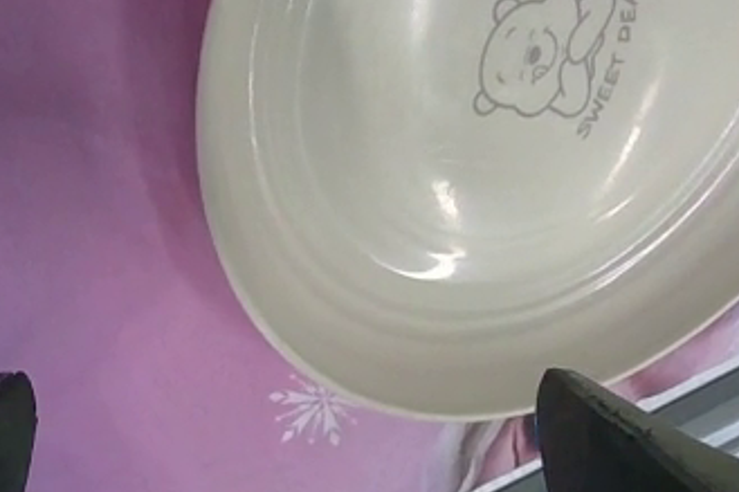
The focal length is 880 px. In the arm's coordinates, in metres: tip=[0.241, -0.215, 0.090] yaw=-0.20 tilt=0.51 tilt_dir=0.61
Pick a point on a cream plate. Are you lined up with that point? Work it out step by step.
Cream plate: pixel (571, 10)
Going straight down, the gripper lands at: (174, 220)
Gap right in the picture ~ 0.103 m
Gap up in the picture ~ 0.041 m
Picture right, in the arm's axes = (cos(yaw), sin(yaw)) = (cos(-0.20), sin(-0.20)) = (0.980, -0.199)
Picture up, in the arm's axes = (-sin(yaw), cos(yaw)) = (0.199, 0.980)
Move = gap right * picture right + gap up * picture up = 0.103 * (0.980, -0.199) + 0.041 * (0.199, 0.980) = (0.109, 0.020) m
New position = tip + move = (0.241, -0.215) + (0.109, 0.020) = (0.350, -0.195) m
Length of the move = sqrt(0.109**2 + 0.020**2) = 0.111 m
Lined up (within 0.02 m)? 0.111 >= 0.02, so no
